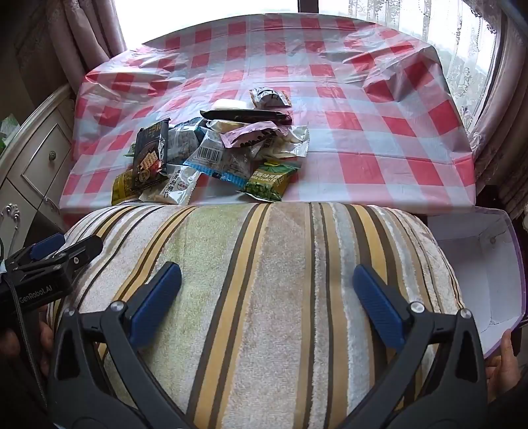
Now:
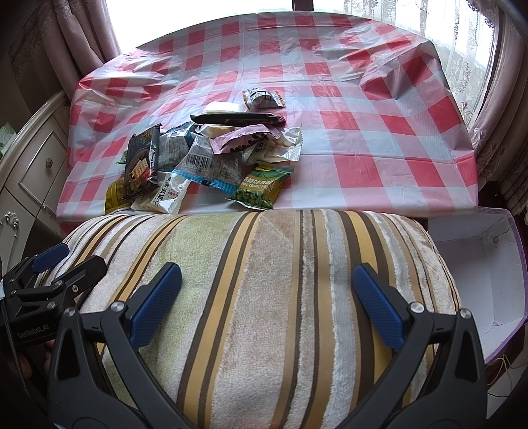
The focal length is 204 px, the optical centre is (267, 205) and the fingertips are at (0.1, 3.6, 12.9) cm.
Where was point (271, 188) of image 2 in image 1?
[280, 182]
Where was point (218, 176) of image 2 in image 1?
[228, 169]
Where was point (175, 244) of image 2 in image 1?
[188, 232]
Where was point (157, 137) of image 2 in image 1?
[166, 131]
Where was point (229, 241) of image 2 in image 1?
[243, 228]
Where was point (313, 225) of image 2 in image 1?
[322, 215]
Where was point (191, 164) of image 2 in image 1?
[202, 157]
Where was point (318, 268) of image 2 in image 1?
[329, 252]
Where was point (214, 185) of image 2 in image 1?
[224, 178]
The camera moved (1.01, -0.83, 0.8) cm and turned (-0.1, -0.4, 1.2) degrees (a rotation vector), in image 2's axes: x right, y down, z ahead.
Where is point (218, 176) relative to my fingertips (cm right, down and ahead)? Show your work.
Same point in image 1: (228, 169)
Lens distortion: small
Corrected for the turn = (228, 169) rotated by (0.1, 0.4, -1.2) degrees = (229, 169)
Shift in x = 229 − 218 = 11 px
Pixels from centre = 229 − 267 = -38 px
Depth = (focal length × move right − pixels from centre × move ahead) ÷ shift = (204 × 1.01 − (-38) × 0.8) ÷ 11 = (206.04 − (-30.4)) ÷ 11 = 236.44 ÷ 11 = 21.5 cm
Right of the camera = (x − centre x) × depth ÷ focal length = (218 − 267) × 21.5 ÷ 204 = -5.2 cm
Down from the camera = (y − centre y) × depth ÷ focal length = (176 − 205) × 21.5 ÷ 204 = -3.1 cm
From the fingertips = (right, down, depth) − fingertips = (-5.2, -3.1, 21.5) − (0.1, 3.6, 12.9) = (-5.3, -6.7, 8.6) cm
If I closed now, would that point be between the fingertips? no
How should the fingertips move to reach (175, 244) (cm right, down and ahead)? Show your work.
Same point in image 1: (188, 232)
Lens distortion: too large to triangulate
Estimated depth ≈ 13.2 cm
Right of the camera ≈ -6.6 cm
Down from the camera ≈ 2.8 cm
From the fingertips = (right, down, depth) − fingertips = (-6.6, 2.8, 13.2) − (0.1, 3.6, 12.9) = (-6.7, -0.8, 0.3) cm
If I closed now, would that point be between the fingertips? no
